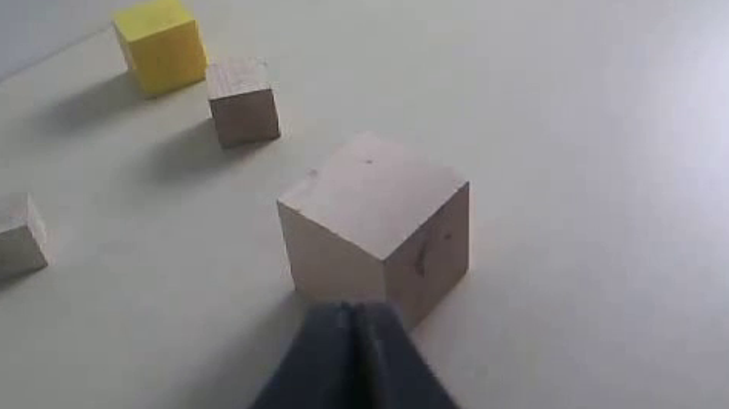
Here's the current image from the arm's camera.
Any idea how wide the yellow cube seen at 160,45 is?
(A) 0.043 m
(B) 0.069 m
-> B
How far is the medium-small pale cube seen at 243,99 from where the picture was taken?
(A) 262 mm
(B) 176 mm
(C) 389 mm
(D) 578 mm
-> D
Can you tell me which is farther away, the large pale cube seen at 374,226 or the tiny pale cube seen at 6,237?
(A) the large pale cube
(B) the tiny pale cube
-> B
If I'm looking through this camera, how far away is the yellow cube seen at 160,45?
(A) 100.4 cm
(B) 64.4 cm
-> B
